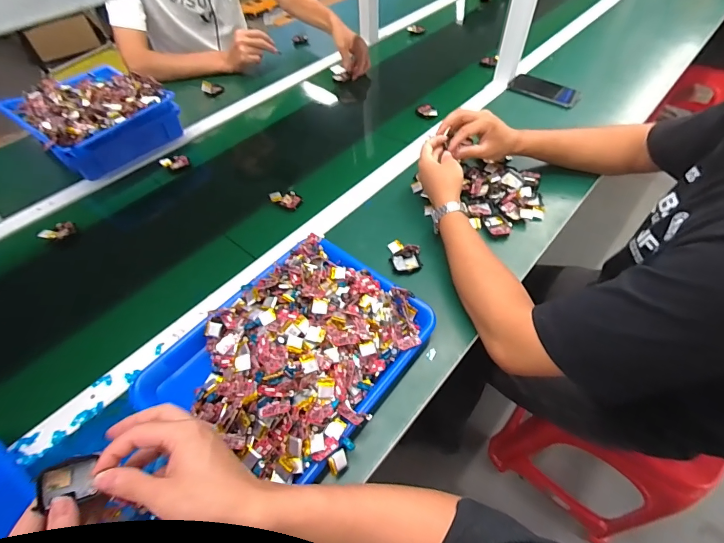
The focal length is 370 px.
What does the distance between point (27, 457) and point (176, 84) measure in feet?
2.907

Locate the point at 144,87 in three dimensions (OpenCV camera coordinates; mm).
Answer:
(-439, -371, 747)

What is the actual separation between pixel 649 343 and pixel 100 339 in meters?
0.755

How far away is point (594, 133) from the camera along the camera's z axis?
61.9 cm

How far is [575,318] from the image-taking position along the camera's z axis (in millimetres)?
406

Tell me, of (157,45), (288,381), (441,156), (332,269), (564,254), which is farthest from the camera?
(564,254)

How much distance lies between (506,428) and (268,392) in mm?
827

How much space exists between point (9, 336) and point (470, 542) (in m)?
0.895

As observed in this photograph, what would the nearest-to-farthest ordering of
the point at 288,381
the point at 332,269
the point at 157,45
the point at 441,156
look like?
the point at 288,381
the point at 332,269
the point at 441,156
the point at 157,45

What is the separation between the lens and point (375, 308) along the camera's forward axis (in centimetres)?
52.7

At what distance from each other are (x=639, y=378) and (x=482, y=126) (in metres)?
0.430

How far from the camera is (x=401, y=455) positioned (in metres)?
0.995

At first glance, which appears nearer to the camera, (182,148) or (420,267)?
(420,267)

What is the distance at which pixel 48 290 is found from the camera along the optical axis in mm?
733

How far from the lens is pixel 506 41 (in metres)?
0.817

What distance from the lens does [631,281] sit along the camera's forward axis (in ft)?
1.236

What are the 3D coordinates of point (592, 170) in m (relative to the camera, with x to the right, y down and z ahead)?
(0.410, -0.180, 0.660)

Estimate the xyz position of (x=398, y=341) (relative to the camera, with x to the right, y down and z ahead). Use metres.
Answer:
(0.046, 0.088, 0.468)

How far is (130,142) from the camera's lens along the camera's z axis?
74.7 cm

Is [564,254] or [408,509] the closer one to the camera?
[408,509]

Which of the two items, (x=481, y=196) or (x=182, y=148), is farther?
(x=182, y=148)

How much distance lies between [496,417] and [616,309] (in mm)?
827

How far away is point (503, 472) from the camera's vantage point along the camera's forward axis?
1.014 m
